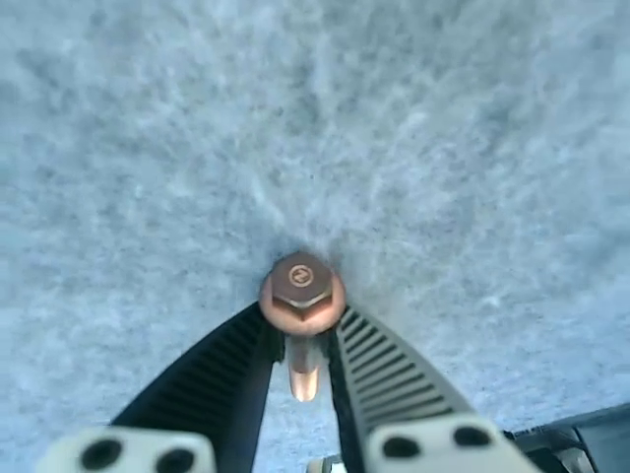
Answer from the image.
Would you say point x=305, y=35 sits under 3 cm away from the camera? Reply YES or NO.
NO
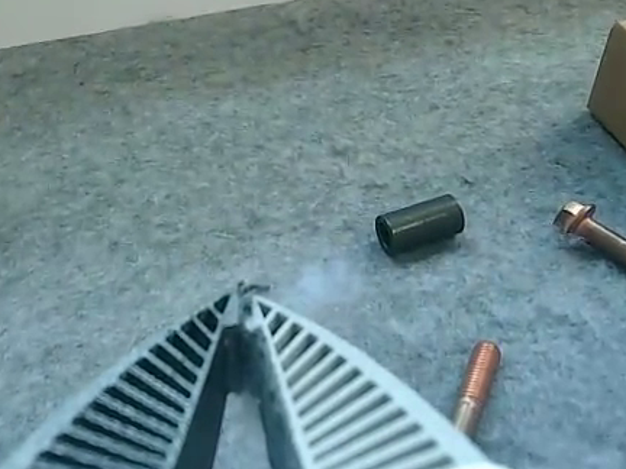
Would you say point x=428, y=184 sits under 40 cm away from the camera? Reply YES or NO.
YES
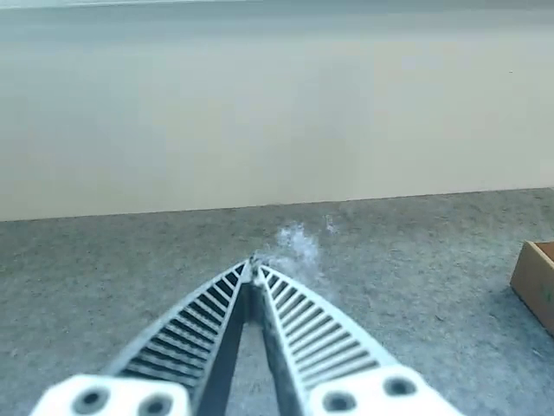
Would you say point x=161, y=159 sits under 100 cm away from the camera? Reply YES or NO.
YES
